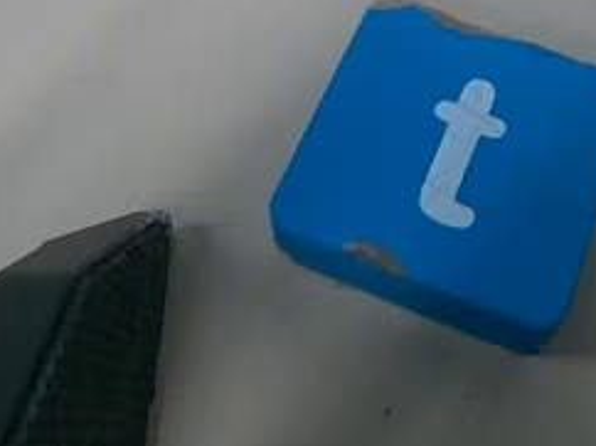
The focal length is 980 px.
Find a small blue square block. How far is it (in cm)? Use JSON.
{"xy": [444, 183], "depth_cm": 9.6}
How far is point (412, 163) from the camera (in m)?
0.097
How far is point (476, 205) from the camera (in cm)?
9.5
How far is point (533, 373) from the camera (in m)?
0.099
